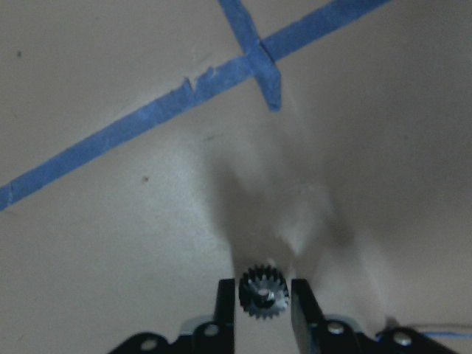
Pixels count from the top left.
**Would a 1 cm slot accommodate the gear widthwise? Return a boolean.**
False

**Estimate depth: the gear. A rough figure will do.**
15 cm

